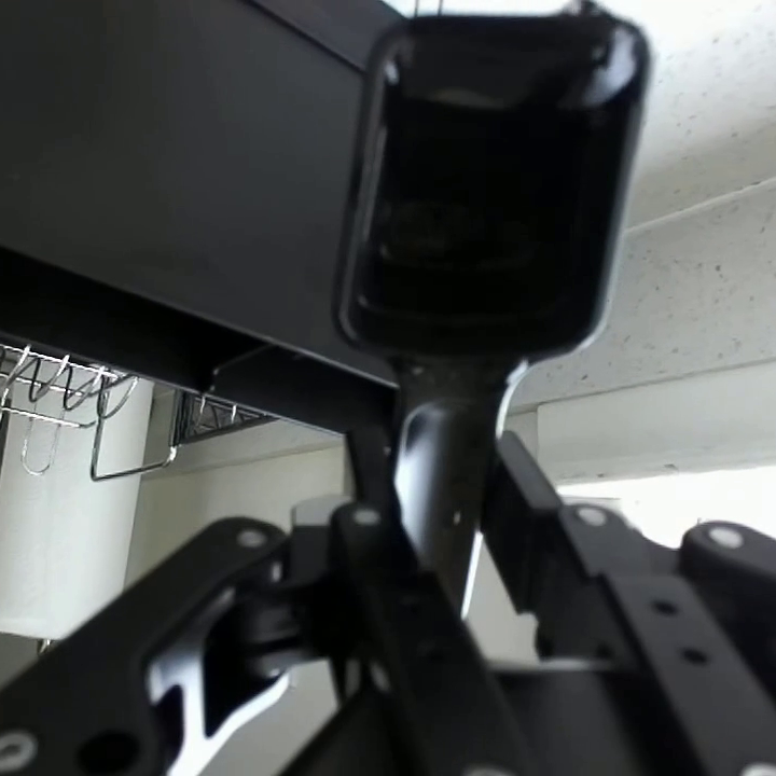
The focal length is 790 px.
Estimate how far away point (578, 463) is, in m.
0.487
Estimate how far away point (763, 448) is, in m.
0.399
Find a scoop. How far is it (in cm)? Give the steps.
Location: (488, 216)
Opposite edges: (340, 273), (603, 315)
Span in the image = sqrt((603 - 340)**2 + (315 - 273)**2) = 266 px
Real span ~ 4.5 cm
Depth = focal length * real span / span in the image = 790 * 4.5 / 266 = 13.4 cm
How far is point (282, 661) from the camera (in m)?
0.122
